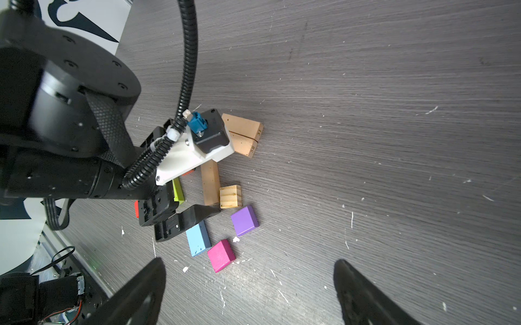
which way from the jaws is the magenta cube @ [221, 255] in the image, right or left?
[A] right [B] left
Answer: B
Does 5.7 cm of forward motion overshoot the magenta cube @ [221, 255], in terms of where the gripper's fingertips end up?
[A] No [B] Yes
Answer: A
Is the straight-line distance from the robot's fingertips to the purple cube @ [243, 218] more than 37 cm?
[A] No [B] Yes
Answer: A
